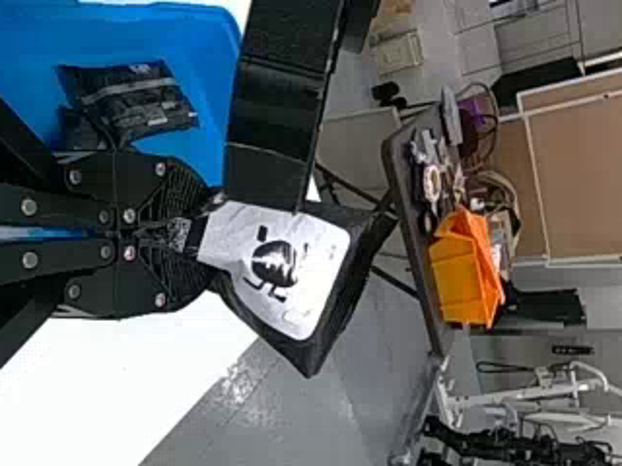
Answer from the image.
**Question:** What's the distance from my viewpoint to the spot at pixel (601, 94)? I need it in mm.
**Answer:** 2656mm

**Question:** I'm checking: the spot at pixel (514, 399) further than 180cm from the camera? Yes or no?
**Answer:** yes

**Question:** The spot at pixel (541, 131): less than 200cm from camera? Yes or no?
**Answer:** no

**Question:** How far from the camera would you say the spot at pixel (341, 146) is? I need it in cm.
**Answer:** 211.5cm

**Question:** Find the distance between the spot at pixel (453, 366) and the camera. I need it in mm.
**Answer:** 3649mm

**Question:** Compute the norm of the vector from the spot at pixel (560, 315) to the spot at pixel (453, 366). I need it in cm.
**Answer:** 142.1cm

